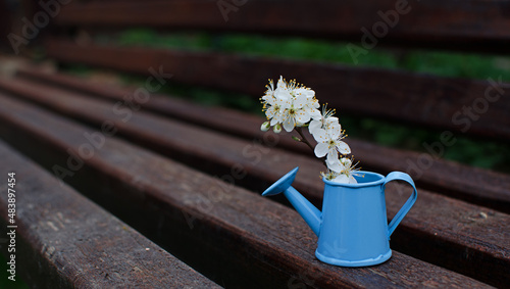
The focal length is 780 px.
What distance separates the watering can handle from the camera? (Unit: millimetres) Roughly is fine. 472 mm
So how far is the watering can spout seen at (297, 200) from the watering can rim seen at (358, 184)? (Unit: millimetres) Roughly is fine. 43 mm
Determine whether the watering can spout is positioned at a distance of less than 330 mm from the camera. Yes or no? No
The miniature metal watering can seen at (350, 217) is how far from the watering can handle seen at (408, 202)? (Unit: millimetres) Roughly is fine. 36 mm
Please give distance of the flowering twig seen at (318, 124) from the surface at (306, 188). (Unit: millimetres) Roughly is fine. 133 mm
Camera distance of the miniature metal watering can seen at (350, 217)? (Unit: millimetres) Roughly is fine. 472 mm
